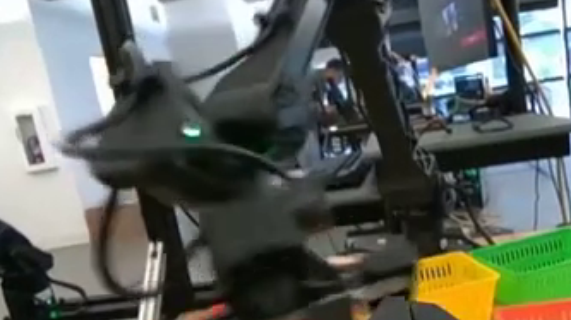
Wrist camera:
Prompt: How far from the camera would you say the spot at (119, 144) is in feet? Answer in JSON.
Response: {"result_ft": 1.1}

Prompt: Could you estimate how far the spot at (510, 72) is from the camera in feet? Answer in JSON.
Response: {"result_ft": 4.6}

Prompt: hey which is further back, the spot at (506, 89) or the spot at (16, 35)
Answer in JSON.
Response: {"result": "spot at (16, 35)"}

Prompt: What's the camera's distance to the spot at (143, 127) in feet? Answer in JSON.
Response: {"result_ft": 1.1}

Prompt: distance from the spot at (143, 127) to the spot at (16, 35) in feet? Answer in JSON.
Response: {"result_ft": 17.2}

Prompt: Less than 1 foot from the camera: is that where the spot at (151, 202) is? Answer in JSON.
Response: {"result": false}

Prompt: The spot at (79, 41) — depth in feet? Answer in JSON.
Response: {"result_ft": 17.4}

